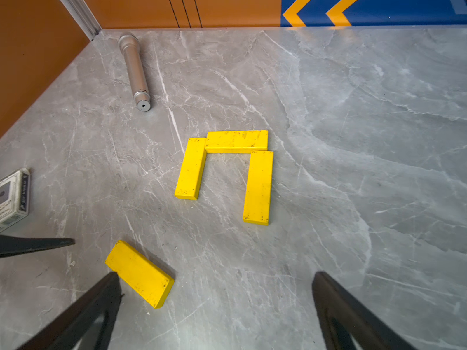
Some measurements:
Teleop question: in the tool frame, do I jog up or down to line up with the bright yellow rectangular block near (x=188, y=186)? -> Down
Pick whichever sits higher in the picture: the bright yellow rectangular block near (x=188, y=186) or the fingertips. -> The bright yellow rectangular block near (x=188, y=186)
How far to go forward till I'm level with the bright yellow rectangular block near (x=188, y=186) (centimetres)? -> 16.8 cm
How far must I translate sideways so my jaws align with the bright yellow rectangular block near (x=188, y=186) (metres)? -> Left by 0.040 m
